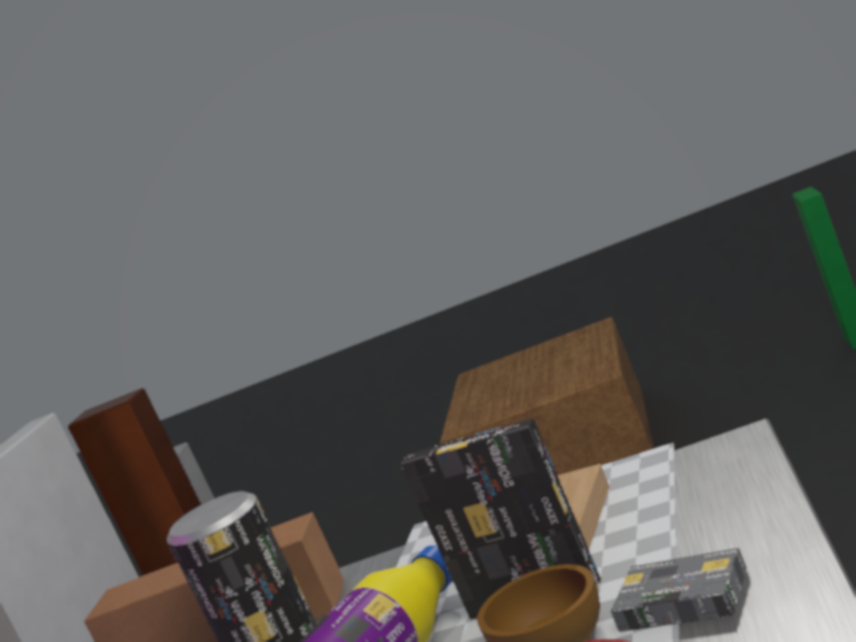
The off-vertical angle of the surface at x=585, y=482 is 90°.
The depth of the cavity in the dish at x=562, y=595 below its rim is 0.025 meters.
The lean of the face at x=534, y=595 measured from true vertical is 14°.
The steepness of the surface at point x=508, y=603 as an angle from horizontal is 82°.
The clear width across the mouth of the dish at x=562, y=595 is 0.065 meters.
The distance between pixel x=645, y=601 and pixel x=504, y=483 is 0.114 meters.
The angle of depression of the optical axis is 11°.
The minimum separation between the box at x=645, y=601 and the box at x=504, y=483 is 0.028 meters.
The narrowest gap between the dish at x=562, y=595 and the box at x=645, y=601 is 0.007 meters.
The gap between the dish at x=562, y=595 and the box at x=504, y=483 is 0.014 meters.
